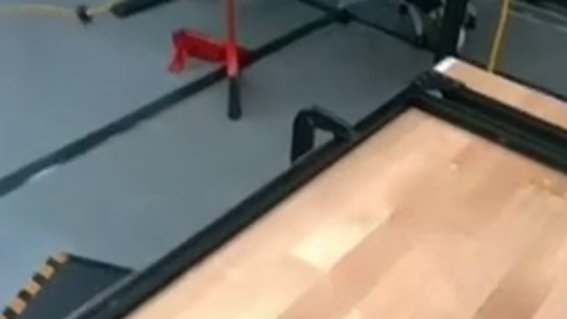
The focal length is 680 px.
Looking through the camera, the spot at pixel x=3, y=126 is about 2326 mm away.
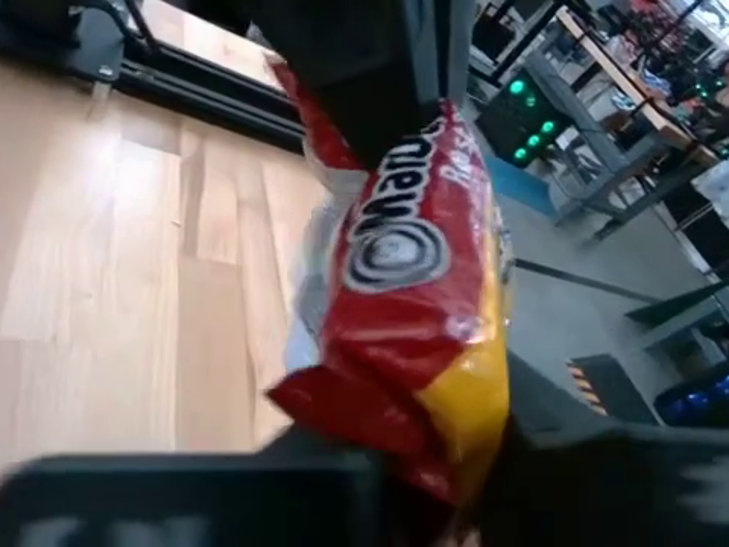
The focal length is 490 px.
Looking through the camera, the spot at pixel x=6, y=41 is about 360 mm away.
